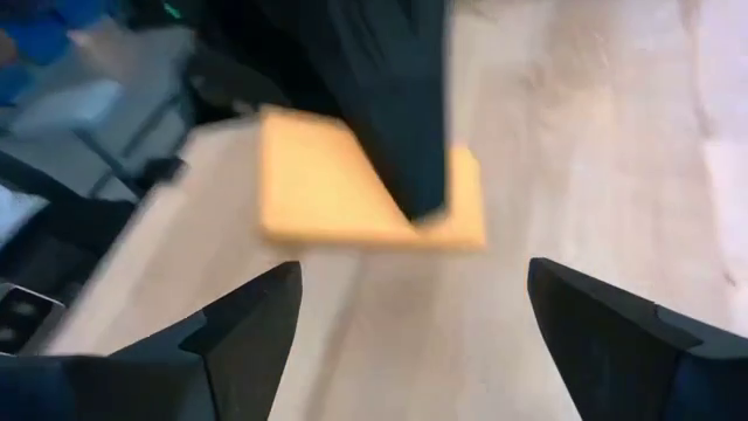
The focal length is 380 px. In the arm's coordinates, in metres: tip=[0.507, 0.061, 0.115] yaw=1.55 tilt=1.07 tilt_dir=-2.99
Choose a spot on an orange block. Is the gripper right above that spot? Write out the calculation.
Orange block: at (325, 199)
Going straight down, the gripper lands at: (412, 276)
Offset right in the picture ≈ -0.012 m
Offset up in the picture ≈ 0.004 m
Picture right, in the arm's axes = (cos(yaw), sin(yaw)) = (cos(1.55), sin(1.55)) = (0.021, 1.000)
Picture up, in the arm's axes = (-sin(yaw), cos(yaw)) = (-1.000, 0.021)
Move = offset right × picture right + offset up × picture up = -0.012 × (0.021, 1.000) + 0.004 × (-1.000, 0.021) = (-0.004, -0.012) m
Goal = tip + move = (0.507, 0.061) + (-0.004, -0.012) = (0.503, 0.049) m
Length of the move = √((-0.004)² + (-0.012)²) = 0.013 m
Lined up (within 0.02 m)? 0.013 < 0.02, so yes
